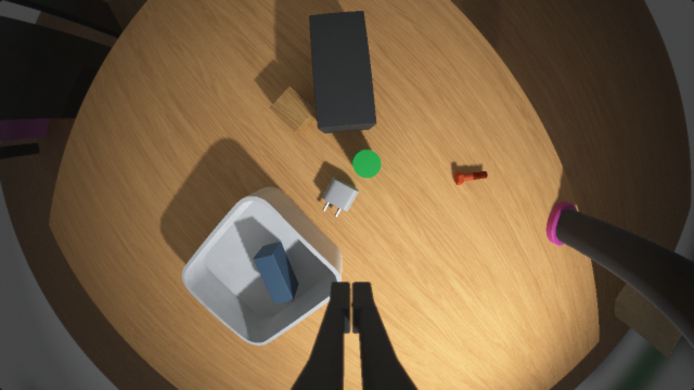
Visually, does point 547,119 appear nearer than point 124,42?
No

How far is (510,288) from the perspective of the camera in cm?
39.9

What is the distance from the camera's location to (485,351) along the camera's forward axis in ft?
1.421

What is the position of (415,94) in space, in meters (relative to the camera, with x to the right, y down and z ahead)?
(0.101, -0.148, 0.333)

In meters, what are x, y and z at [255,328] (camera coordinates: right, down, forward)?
(-0.159, 0.232, 0.365)

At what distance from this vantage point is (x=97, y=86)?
31.3 cm

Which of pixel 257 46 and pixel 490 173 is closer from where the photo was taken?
pixel 257 46

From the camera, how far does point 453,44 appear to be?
0.316 m

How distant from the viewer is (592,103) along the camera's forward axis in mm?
970

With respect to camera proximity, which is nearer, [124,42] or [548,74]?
[124,42]

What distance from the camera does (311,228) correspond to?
1.138 feet

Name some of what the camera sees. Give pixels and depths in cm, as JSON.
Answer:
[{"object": "bin", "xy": [240, 278], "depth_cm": 38.7}, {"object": "cylinder", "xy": [367, 163], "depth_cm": 30.3}, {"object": "box", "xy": [342, 72], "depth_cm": 24.2}, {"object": "charger", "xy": [339, 195], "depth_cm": 33.5}, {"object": "block", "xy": [294, 111], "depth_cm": 29.5}, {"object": "bolt", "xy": [468, 176], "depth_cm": 34.1}]

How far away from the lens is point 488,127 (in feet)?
1.119

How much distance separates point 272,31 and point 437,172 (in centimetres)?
33.7

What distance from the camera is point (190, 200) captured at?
0.363m

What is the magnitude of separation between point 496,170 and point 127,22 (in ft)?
6.824

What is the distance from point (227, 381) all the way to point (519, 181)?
0.798 metres

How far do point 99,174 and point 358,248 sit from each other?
58.8cm
